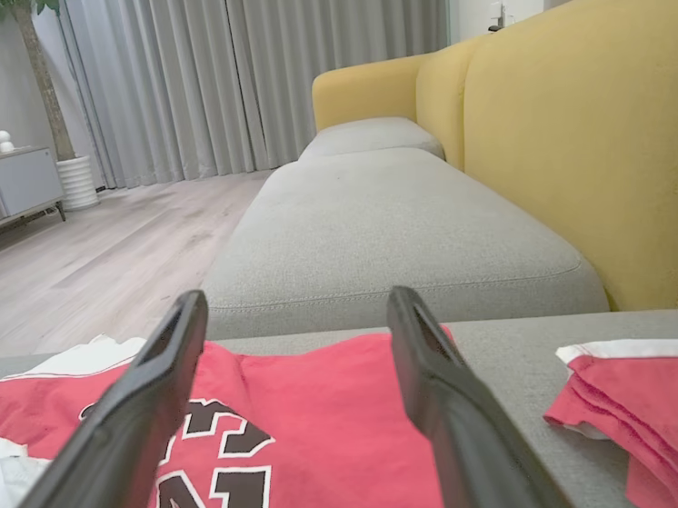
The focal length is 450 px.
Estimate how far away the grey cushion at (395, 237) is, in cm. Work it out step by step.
Real size ~ 50.3 cm
Opposite edges: (222, 250), (544, 226)
Apparent size = sqrt((544 - 222)**2 + (250 - 226)**2) = 323 px
Distance from the camera = focal length * real size / apparent size = 450 * 50.3 / 323 = 70.1 cm
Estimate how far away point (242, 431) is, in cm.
23.7
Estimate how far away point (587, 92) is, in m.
0.614
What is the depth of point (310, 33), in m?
3.277
